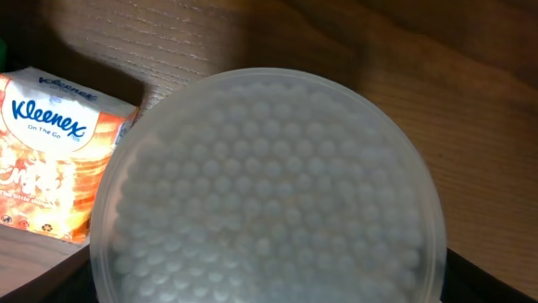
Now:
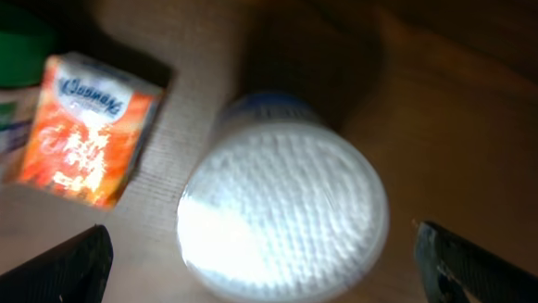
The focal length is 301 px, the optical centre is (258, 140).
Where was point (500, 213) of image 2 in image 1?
[503, 225]
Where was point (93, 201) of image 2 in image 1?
[59, 234]
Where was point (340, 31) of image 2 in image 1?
[331, 38]
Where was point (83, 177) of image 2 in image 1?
[46, 210]
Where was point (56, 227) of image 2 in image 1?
[24, 258]
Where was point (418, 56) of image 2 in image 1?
[416, 63]
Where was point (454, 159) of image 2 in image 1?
[455, 172]
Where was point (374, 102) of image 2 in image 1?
hidden
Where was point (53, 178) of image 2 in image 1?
[11, 211]
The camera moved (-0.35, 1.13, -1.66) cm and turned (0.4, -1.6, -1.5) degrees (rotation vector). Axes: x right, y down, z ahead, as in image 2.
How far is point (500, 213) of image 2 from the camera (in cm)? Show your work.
In image 1: (503, 225)
Lens distortion: small
Without the rotation = (503, 225) rotated by (-0.4, 1.6, 1.5) degrees = (515, 236)
Shift in y = 236 − 213 = 23 px
Pixels from centre = 236 − 140 = 96 px
Depth = (focal length × move down − pixels from centre × move ahead) / shift = (301 × 1.13 − 96 × (-1.66)) / 23 = (340.13 − (-159.36)) / 23 = 499.49 / 23 = 21.7 cm
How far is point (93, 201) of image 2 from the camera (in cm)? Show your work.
In image 1: (59, 234)
Lens distortion: small
Without the rotation = (59, 234) rotated by (-0.4, 1.6, 1.5) degrees = (68, 230)
Shift in y = 230 − 201 = 29 px
Pixels from centre = 230 − 140 = 90 px
Depth = (focal length × move down − pixels from centre × move ahead) / shift = (301 × 1.13 − 90 × (-1.66)) / 29 = (340.13 − (-149.4)) / 29 = 489.53 / 29 = 16.9 cm
